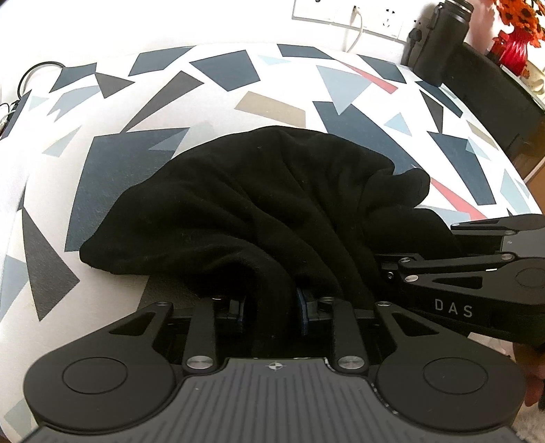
**Question:** Does pixel <275, 96> appear closer to the camera than pixel <63, 211> in this picture? Write 1 for yes and 0 for no.
**Answer:** 0

**Question:** farther from camera: pixel <354, 246> or pixel <295, 2>?
**Answer:** pixel <295, 2>

**Question:** Answer this for the image: pixel <126, 263> closer to the camera than pixel <279, 423>? Write 1 for yes and 0 for no.
**Answer:** 0

**Question:** What's the distance between pixel <63, 211> and pixel <126, 263> in millimeters? Roughly is fine. Number only.
**Answer:** 115

